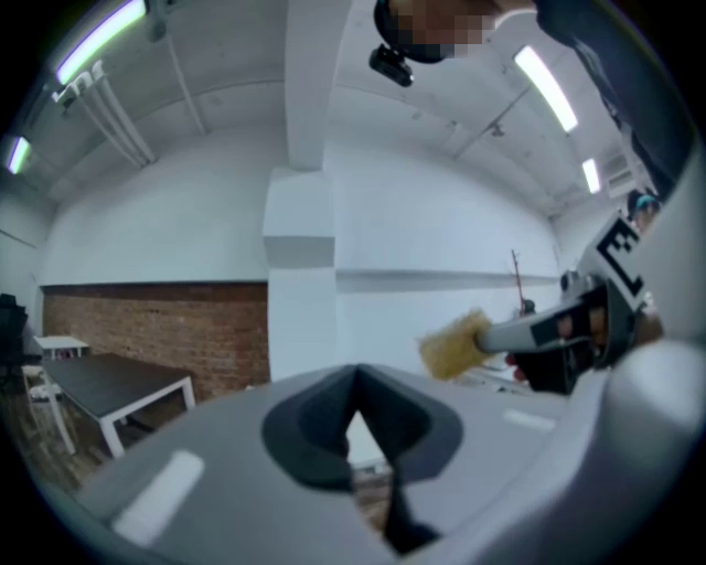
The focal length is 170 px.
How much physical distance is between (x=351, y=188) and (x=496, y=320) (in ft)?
6.634

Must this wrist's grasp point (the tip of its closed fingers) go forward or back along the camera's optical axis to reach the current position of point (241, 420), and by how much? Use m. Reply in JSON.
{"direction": "back", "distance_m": 0.070}

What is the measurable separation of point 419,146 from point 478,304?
74.15 inches

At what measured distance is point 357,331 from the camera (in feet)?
3.765

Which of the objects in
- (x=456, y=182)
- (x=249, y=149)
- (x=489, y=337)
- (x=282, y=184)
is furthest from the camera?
(x=456, y=182)

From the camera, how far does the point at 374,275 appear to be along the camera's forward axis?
1.256 meters

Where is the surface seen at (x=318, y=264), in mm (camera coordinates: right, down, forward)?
(-216, -106, 982)

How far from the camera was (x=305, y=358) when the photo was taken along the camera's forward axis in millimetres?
883

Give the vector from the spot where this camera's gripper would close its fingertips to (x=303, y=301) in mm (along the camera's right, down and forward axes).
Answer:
(-300, 63, 828)

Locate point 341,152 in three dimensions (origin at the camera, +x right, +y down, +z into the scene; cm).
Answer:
(-11.3, -115.1, 125.7)

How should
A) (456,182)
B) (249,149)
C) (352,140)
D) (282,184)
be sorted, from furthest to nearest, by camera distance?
(456,182)
(352,140)
(249,149)
(282,184)

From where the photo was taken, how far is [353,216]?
114.7cm

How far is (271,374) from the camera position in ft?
2.699

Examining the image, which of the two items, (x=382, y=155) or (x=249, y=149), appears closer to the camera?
(x=249, y=149)

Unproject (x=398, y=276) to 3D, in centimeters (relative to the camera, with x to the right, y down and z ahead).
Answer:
(35.8, -4.4, 130.2)

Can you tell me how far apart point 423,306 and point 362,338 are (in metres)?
0.572

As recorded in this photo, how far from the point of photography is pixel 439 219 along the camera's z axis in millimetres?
1349

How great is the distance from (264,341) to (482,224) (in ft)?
7.703

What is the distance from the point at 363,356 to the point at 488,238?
1.761 metres

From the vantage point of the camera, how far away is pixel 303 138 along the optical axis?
0.729m

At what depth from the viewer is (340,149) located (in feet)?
4.144

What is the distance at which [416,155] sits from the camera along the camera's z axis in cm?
148.5

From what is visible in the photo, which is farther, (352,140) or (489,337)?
(352,140)

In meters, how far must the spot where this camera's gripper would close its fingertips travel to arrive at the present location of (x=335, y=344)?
0.891

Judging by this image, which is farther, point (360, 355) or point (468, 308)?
point (468, 308)

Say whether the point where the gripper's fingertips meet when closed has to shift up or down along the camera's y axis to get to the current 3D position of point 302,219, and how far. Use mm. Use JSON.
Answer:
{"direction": "up", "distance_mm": 404}

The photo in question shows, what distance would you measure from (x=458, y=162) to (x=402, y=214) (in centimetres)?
146.3
